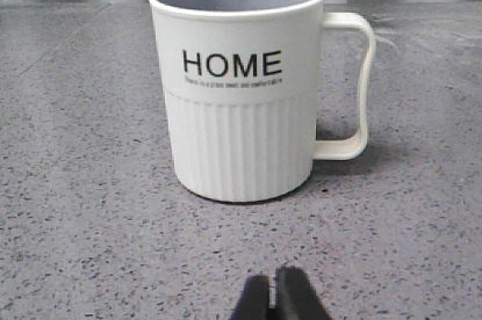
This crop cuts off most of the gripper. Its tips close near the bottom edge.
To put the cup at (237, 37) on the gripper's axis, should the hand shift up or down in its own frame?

up

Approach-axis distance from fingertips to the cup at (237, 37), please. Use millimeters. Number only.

131

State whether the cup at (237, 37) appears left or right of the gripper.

left

